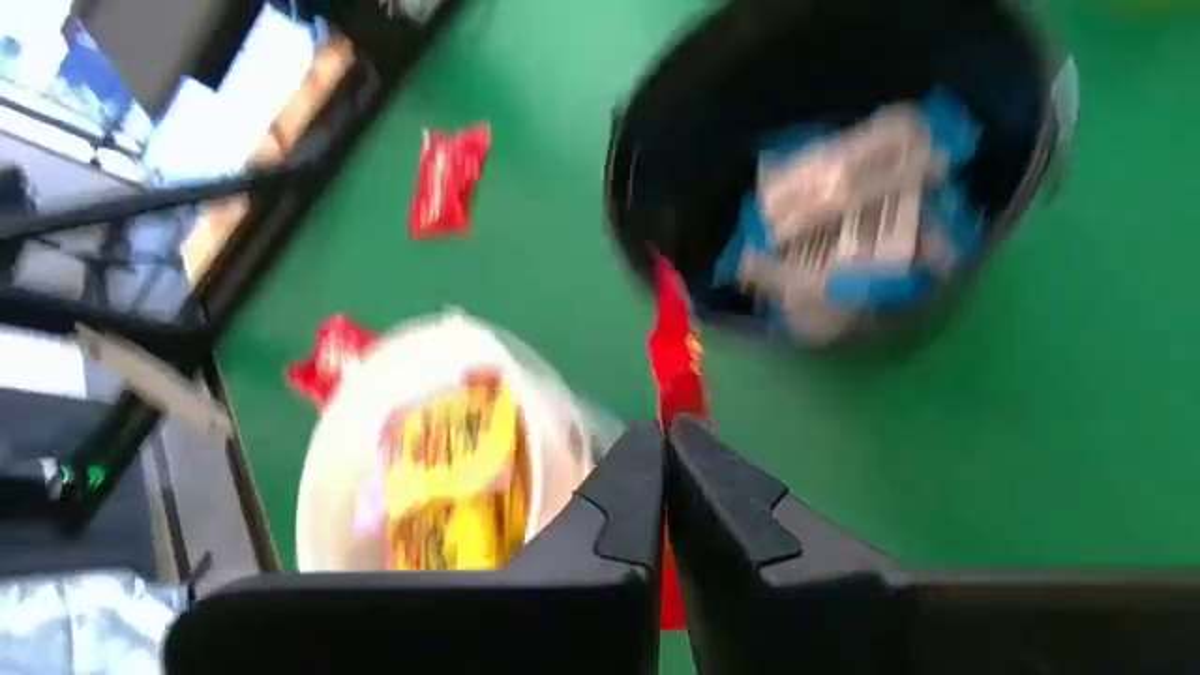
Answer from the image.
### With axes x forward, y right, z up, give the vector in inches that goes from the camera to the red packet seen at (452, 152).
(18.5, -4.8, 5.8)

